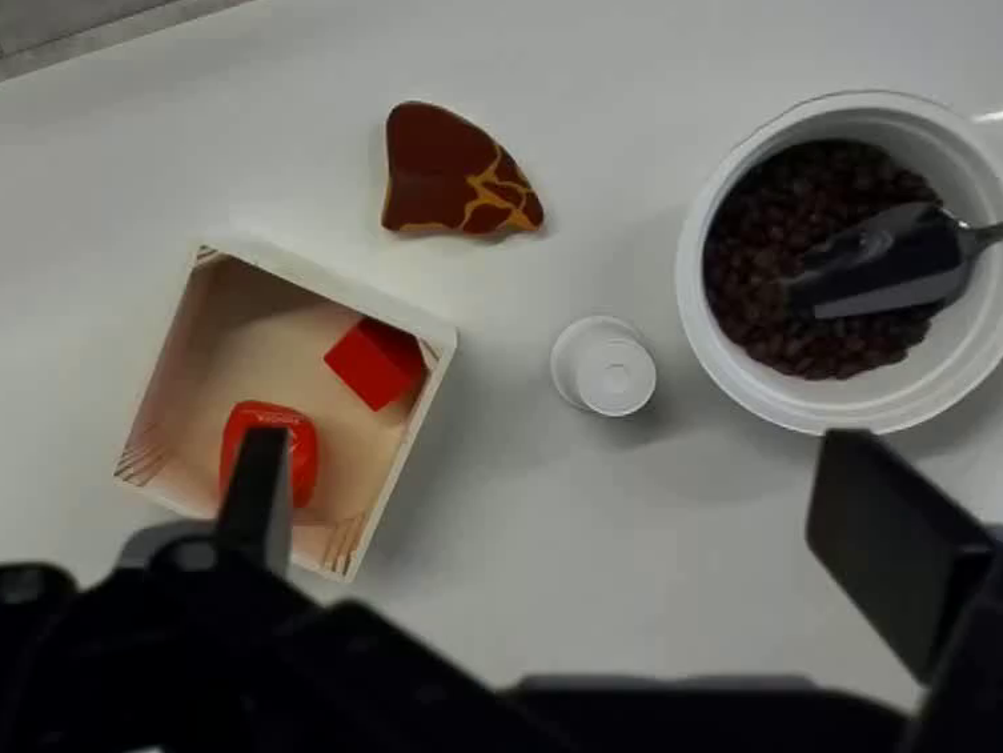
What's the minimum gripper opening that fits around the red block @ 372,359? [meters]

Looks like 0.041 m.

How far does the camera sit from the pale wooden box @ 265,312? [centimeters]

Around 51.8 cm.

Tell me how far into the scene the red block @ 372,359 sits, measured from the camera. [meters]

I'd estimate 0.480 m.

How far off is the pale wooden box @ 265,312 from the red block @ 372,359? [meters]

Estimated: 0.072 m.

